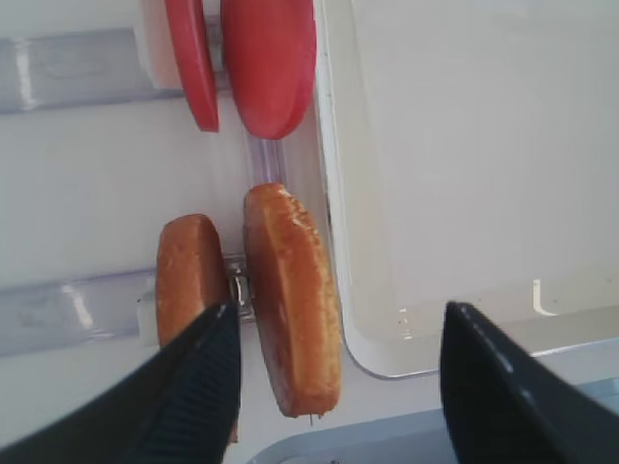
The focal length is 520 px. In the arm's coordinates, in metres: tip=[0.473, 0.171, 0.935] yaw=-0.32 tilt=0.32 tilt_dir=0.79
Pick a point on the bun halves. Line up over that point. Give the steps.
Bun halves: at (292, 295)
Going straight down, the gripper lands at: (314, 270)
Gap right in the picture ≈ -0.008 m
Gap up in the picture ≈ -0.008 m
Picture right, in the arm's axes = (cos(yaw), sin(yaw)) = (cos(-0.32), sin(-0.32)) = (0.949, -0.315)
Picture up, in the arm's axes = (-sin(yaw), cos(yaw)) = (0.315, 0.949)
Move = gap right * picture right + gap up * picture up = -0.008 * (0.949, -0.315) + (-0.008) * (0.315, 0.949) = (-0.010, -0.005) m
Target = tip + move = (0.473, 0.171) + (-0.010, -0.005) = (0.463, 0.166) m
Length of the move = sqrt((-0.010)^2 + (-0.005)^2) = 0.011 m
Lined up before moving (within 0.02 m)? 0.011 < 0.02, so yes
